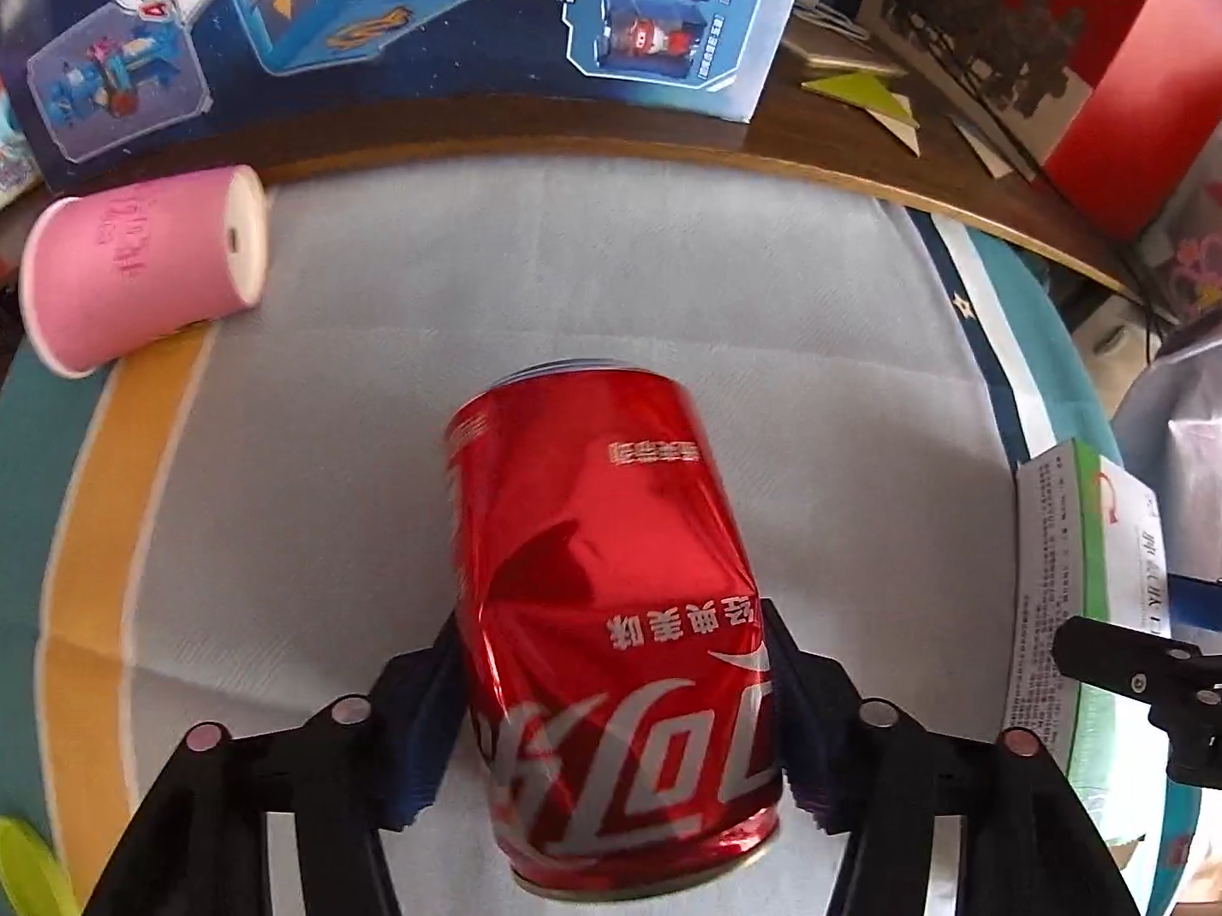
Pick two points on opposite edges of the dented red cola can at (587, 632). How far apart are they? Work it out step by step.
Real size ≈ 5.3 cm
Edge pixels: (464, 652), (761, 605)
Size in the image = √((761 - 464)² + (652 - 605)²) = 301 px
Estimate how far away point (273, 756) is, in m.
0.06
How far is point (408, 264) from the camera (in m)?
0.17
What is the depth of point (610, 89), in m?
0.18
